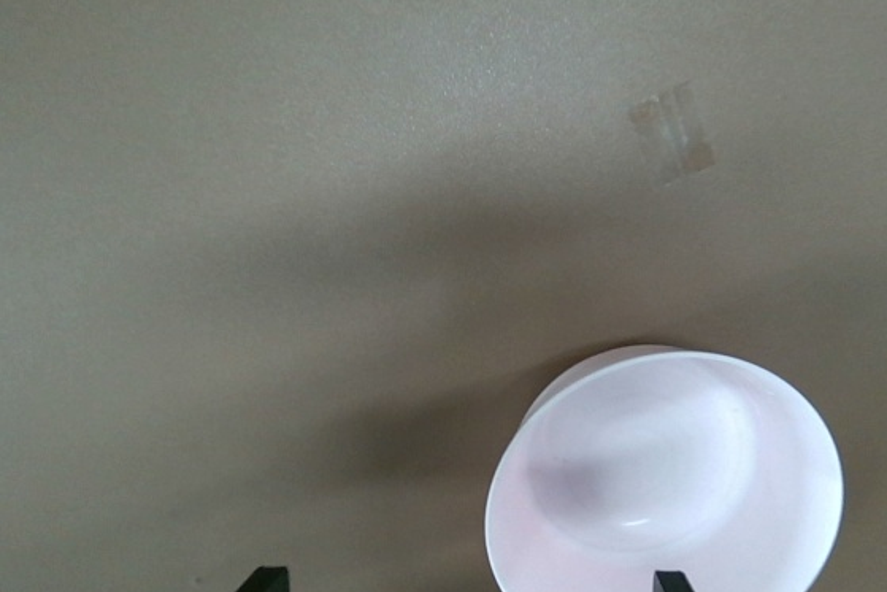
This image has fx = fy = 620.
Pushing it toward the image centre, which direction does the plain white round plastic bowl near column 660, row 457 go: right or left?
left

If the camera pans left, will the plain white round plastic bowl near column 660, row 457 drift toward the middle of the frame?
no

